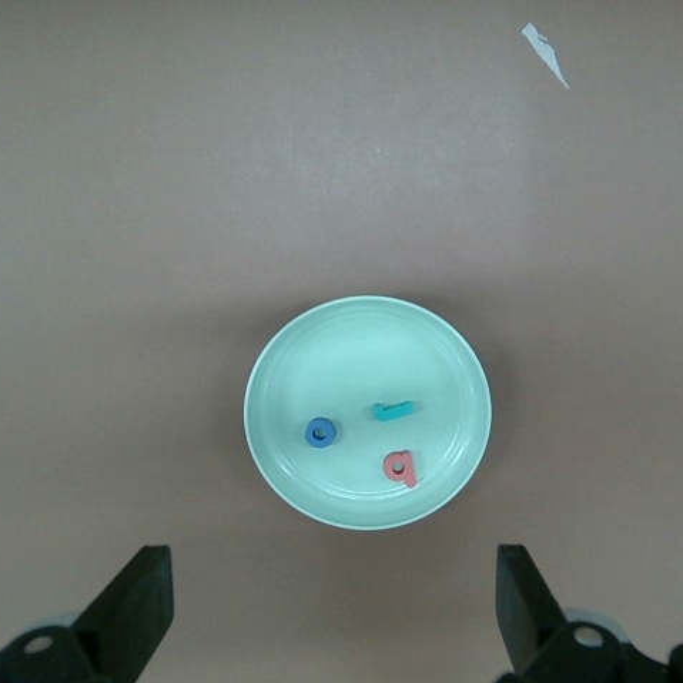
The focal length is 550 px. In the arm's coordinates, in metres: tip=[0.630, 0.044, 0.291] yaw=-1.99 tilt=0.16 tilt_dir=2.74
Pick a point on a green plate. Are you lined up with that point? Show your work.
Green plate: at (352, 355)
Spot straight below the gripper: (356, 337)
Gap right in the picture ≈ -0.003 m
Gap up in the picture ≈ -0.016 m
Picture right, in the arm's axes = (cos(yaw), sin(yaw)) = (cos(-1.99), sin(-1.99)) = (-0.407, -0.913)
Picture up, in the arm's axes = (-sin(yaw), cos(yaw)) = (0.913, -0.407)
Move = gap right × picture right + gap up × picture up = -0.003 × (-0.407, -0.913) + (-0.016) × (0.913, -0.407) = (-0.013, 0.009) m
Target = tip + move = (0.630, 0.044) + (-0.013, 0.009) = (0.617, 0.053) m
Distance to move = √((-0.013)² + 0.009²) = 0.016 m
Lined up (within 0.02 m)? 0.016 < 0.02, so yes
